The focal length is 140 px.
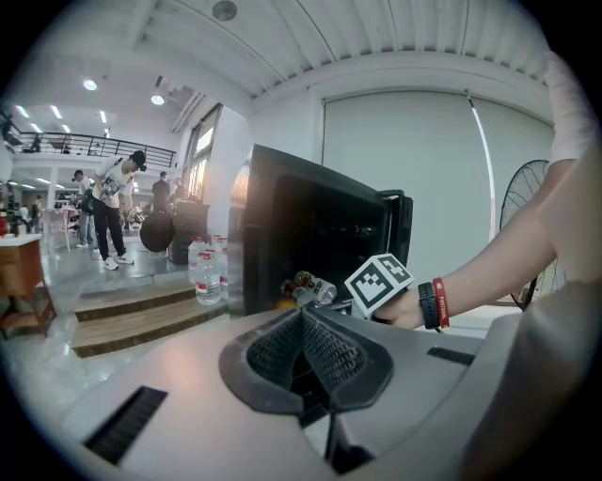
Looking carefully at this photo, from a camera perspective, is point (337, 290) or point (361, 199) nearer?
point (361, 199)

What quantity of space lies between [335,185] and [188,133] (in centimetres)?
827.2

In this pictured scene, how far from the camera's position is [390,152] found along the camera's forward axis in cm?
122.9

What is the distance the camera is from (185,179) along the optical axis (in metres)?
4.42

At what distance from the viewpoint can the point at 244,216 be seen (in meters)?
0.18

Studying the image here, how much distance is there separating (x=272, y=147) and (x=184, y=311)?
7.162 ft

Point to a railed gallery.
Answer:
(103, 147)

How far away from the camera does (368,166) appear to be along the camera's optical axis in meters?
1.36

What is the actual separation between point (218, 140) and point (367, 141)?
3036 millimetres

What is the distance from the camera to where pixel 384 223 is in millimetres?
365

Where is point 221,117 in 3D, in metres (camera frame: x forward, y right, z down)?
(2.529, -1.927, -2.963)

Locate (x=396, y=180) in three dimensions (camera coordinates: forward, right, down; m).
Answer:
(1.236, 0.971, -0.609)

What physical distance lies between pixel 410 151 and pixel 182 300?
290.2 cm

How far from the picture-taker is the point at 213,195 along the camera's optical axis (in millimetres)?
2562

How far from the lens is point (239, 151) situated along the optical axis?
2080mm

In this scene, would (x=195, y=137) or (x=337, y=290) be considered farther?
(x=195, y=137)

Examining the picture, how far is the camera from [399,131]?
3.753 ft

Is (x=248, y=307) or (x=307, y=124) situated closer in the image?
(x=248, y=307)
